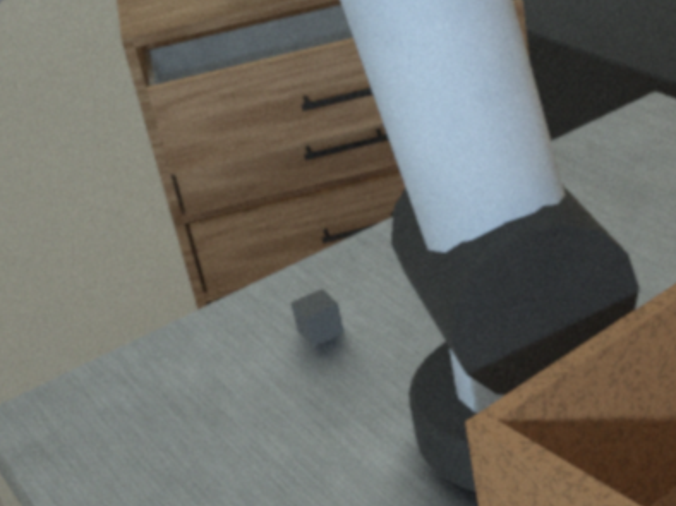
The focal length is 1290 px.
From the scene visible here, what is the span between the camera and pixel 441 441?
70.5 centimetres

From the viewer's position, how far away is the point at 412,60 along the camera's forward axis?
0.591 metres

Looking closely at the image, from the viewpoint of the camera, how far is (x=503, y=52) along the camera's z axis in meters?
0.602

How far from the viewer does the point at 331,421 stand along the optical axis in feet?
2.589

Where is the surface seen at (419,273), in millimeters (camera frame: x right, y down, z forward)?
(44, 11, 688)

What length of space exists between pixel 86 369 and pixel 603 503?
465 millimetres

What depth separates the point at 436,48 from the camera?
0.587 meters

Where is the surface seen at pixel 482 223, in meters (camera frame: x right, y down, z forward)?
(0.072, -0.014, 0.638)

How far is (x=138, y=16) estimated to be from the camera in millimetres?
1909

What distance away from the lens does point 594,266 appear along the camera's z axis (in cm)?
64.3

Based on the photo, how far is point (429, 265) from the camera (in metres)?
0.669

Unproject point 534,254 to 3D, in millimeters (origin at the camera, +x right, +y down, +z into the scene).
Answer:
(96, 1, 631)

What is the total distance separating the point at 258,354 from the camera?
866 millimetres
